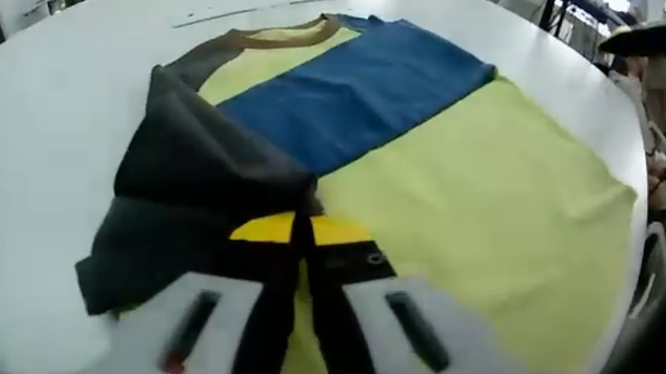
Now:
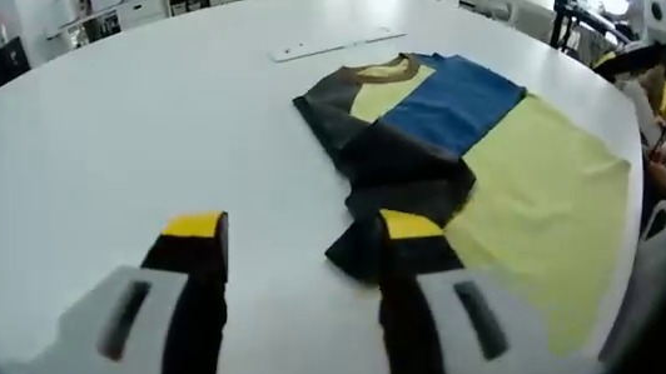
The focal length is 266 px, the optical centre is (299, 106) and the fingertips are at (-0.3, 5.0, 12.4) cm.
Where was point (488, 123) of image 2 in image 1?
[416, 115]
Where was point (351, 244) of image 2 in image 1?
[93, 272]
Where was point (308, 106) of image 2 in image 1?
[154, 77]
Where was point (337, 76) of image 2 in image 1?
[217, 41]
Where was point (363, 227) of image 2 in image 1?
[111, 251]
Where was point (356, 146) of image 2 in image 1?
[138, 136]
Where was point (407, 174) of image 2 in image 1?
[188, 192]
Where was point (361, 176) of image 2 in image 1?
[124, 180]
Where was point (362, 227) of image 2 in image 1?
[109, 250]
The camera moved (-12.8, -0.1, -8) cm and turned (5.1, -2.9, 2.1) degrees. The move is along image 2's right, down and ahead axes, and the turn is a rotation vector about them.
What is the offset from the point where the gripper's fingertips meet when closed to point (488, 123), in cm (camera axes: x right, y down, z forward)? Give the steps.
Match in image 1: (416, 115)
Lens distortion: too large to triangulate
Depth ≈ 25.6 cm
Right of the camera ≈ 22.5 cm
Down from the camera ≈ 2.0 cm
From the fingertips = (right, down, depth) - fingertips = (22.5, 2.0, 25.6) - (-0.3, 5.0, 12.4) = (22.8, -3.0, 13.2) cm
Between the fingers? no
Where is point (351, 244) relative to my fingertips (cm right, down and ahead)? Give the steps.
Match in image 1: (93, 272)
Lens distortion: too large to triangulate
Depth ≈ 16.0 cm
Right of the camera ≈ 3.5 cm
Down from the camera ≈ 9.4 cm
From the fingertips = (right, down, depth) - fingertips = (3.5, 9.4, 16.0) - (-0.3, 5.0, 12.4) = (3.8, 4.4, 3.6) cm
Between the fingers? no
